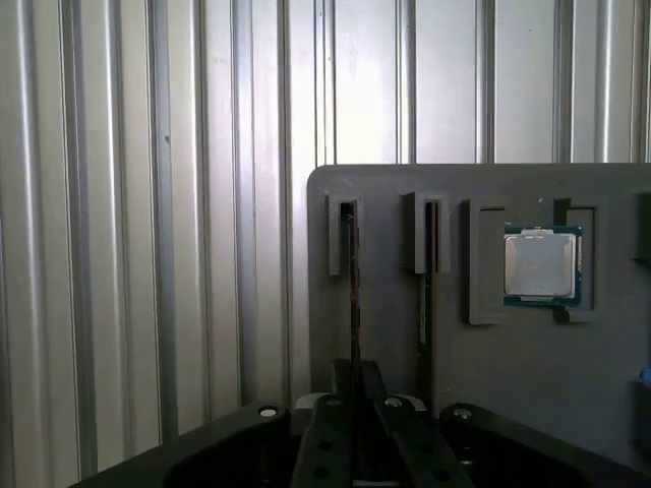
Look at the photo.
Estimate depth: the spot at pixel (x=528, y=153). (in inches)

7.7 in

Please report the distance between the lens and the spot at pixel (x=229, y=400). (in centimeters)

19.7 cm

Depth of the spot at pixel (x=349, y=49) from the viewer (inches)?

7.5 in

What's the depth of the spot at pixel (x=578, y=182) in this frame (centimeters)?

19.0 cm

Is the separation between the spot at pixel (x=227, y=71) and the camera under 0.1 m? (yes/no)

No

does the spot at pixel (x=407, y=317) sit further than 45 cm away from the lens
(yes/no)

No

